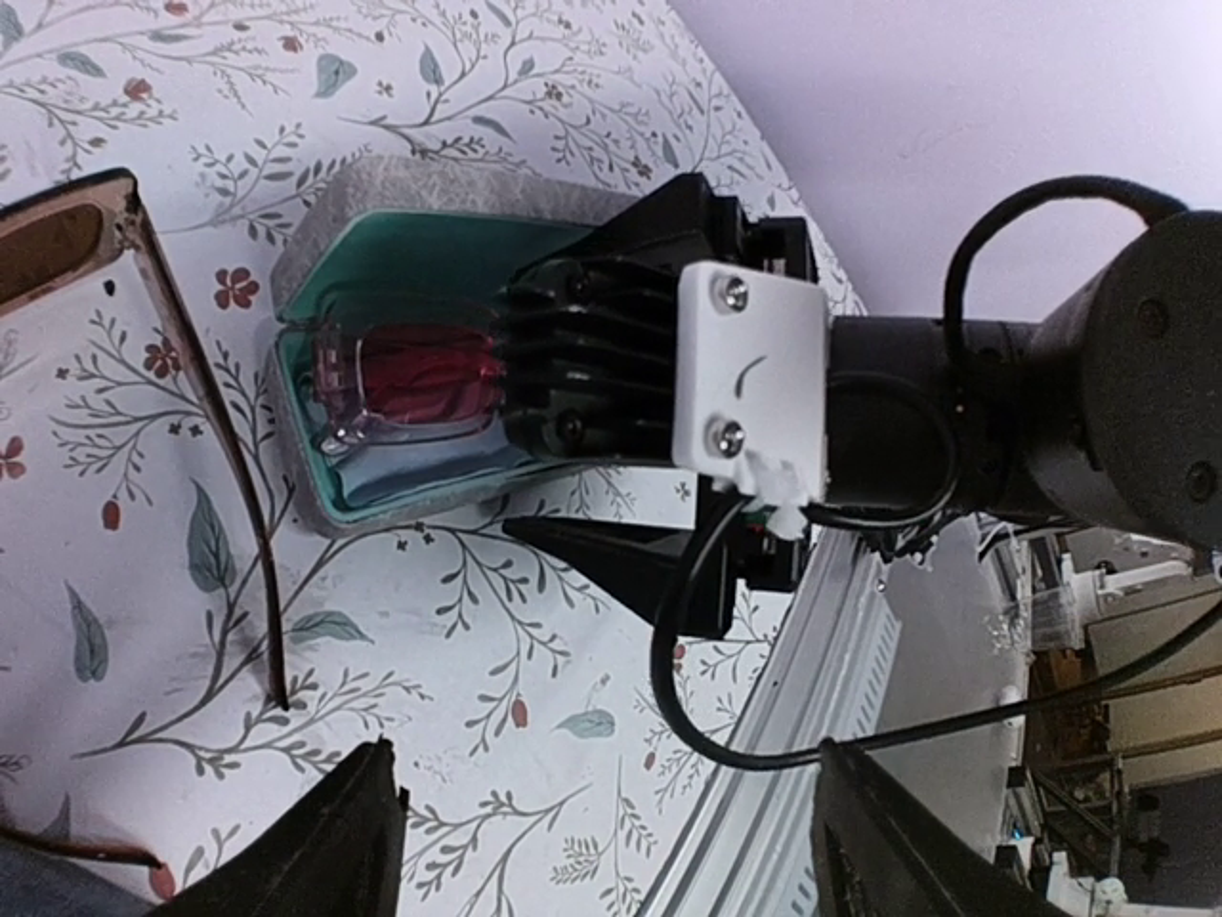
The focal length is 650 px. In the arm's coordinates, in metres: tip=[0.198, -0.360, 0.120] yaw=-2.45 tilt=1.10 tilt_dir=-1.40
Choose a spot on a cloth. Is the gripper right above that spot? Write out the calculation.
Cloth: pixel (443, 639)
Going straight down, the gripper lands at: (337, 742)
Offset right in the picture ~ 0.035 m
Offset up in the picture ~ 0.037 m
Picture right, in the arm's axes = (cos(yaw), sin(yaw)) = (cos(-2.45), sin(-2.45)) = (-0.770, -0.638)
Picture up, in the arm's axes = (-sin(yaw), cos(yaw)) = (0.638, -0.770)
Move = offset right * picture right + offset up * picture up = 0.035 * (-0.770, -0.638) + 0.037 * (0.638, -0.770) = (-0.003, -0.051) m
Target = tip + move = (0.198, -0.360) + (-0.003, -0.051) = (0.195, -0.411) m
Length of the move = sqrt((-0.003)**2 + (-0.051)**2) = 0.051 m
Lined up (within 0.02 m)? 0.051 >= 0.02, so no
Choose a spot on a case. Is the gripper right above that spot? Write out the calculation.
Case: pixel (409, 243)
Going straight down, the gripper lands at: (337, 742)
Offset right in the picture ~ -0.028 m (measured in the arm's xy plane; from this camera angle, the point appears right of the landing spot)
Offset up in the picture ~ 0.121 m
Picture right, in the arm's axes = (cos(yaw), sin(yaw)) = (cos(-2.45), sin(-2.45)) = (-0.770, -0.638)
Picture up, in the arm's axes = (-sin(yaw), cos(yaw)) = (0.638, -0.770)
Move = offset right * picture right + offset up * picture up = -0.028 * (-0.770, -0.638) + 0.121 * (0.638, -0.770) = (0.099, -0.075) m
Target = tip + move = (0.198, -0.360) + (0.099, -0.075) = (0.297, -0.435) m
Length of the move = sqrt(0.099**2 + (-0.075)**2) = 0.124 m
Lined up (within 0.02 m)? 0.124 >= 0.02, so no
